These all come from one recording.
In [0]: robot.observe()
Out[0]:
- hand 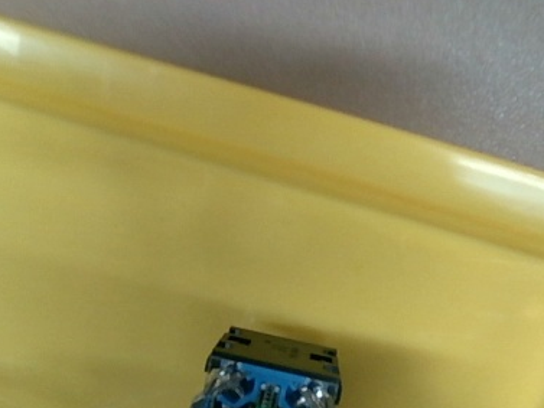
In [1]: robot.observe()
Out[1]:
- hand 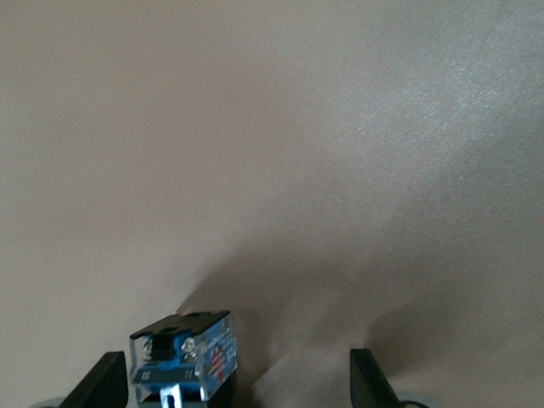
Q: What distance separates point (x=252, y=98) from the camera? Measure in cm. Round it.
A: It's roughly 16 cm from the lens.
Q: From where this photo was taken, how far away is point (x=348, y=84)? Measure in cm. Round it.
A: About 15 cm from the camera.
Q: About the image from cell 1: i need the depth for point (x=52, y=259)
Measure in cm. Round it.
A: Somewhere near 19 cm.
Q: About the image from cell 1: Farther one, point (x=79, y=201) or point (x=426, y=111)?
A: Probably point (x=79, y=201).
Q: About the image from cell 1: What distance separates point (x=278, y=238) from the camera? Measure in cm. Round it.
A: About 16 cm.
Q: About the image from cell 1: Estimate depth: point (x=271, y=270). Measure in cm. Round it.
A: That's 16 cm.
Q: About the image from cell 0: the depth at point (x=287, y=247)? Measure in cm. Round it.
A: About 16 cm.
